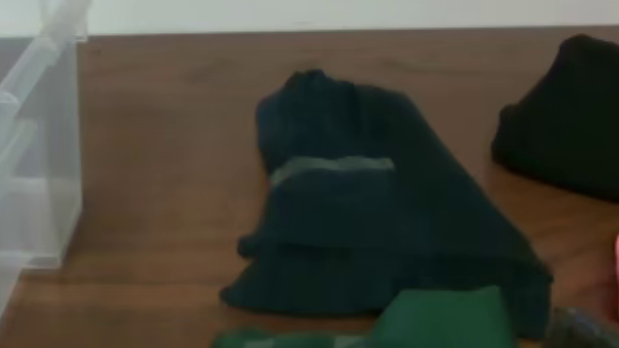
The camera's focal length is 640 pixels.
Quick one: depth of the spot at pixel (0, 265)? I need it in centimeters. Roughly 29.8 cm.
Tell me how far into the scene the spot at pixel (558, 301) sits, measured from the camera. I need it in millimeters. 349 mm, roughly.
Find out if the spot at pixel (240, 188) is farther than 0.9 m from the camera no
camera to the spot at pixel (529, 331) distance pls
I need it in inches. I'd say 12.2 in.
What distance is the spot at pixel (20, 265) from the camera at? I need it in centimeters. 32.7 cm from the camera.
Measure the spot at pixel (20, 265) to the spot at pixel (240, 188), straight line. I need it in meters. Roughly 0.140 m in a straight line.
